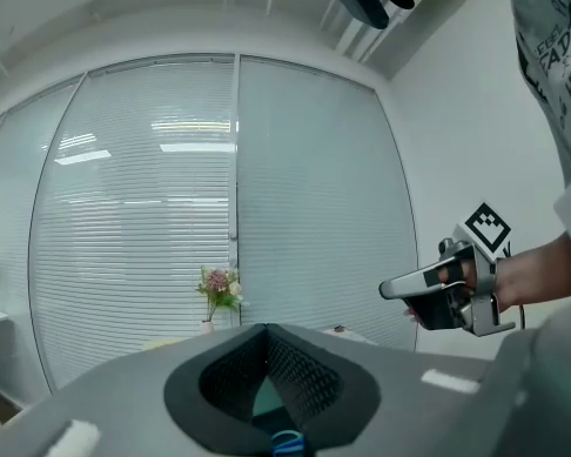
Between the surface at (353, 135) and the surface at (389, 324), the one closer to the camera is the surface at (389, 324).
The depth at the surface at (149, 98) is 70 cm.
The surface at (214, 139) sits 76 cm from the camera.
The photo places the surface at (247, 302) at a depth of 66 cm.
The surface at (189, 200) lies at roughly 67 cm from the camera.
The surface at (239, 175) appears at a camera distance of 76 cm.
